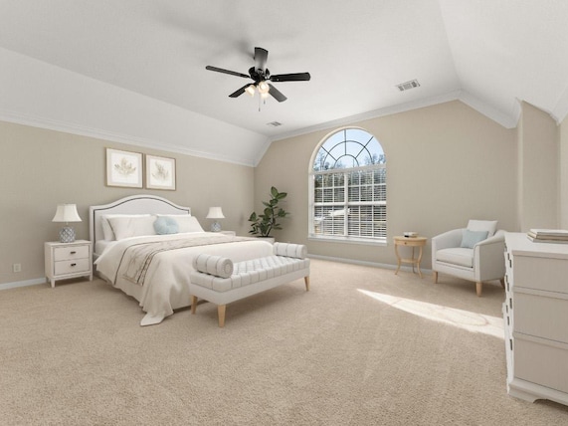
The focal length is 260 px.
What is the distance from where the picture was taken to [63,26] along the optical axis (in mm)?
2804

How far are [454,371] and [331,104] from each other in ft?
14.0

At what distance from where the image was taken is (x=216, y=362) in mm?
1931

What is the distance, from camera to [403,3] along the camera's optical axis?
237 centimetres

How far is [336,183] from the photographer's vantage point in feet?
19.3

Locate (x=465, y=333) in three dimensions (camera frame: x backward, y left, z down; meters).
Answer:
(-2.29, -1.64, 1.09)

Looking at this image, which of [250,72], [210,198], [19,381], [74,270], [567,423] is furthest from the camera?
[210,198]

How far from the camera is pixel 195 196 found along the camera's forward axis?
6129 millimetres

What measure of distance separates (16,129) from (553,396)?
6434mm

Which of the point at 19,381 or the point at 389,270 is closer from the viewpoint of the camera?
the point at 19,381

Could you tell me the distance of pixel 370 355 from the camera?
1968mm

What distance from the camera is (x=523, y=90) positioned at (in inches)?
113

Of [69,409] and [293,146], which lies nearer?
[69,409]

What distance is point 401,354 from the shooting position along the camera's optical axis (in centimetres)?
197

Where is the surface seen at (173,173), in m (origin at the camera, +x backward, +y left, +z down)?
(-5.73, 2.37, -0.85)

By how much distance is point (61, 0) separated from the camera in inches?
96.6

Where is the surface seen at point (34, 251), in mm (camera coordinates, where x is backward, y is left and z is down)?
(-4150, 3805, 586)

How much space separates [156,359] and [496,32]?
400 centimetres

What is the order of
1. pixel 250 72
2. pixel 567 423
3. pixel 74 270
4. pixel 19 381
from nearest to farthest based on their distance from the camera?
pixel 567 423, pixel 19 381, pixel 250 72, pixel 74 270

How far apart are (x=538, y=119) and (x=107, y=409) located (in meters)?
4.90

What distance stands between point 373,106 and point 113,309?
199 inches

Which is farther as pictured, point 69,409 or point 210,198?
point 210,198

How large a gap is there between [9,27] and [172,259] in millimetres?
2931
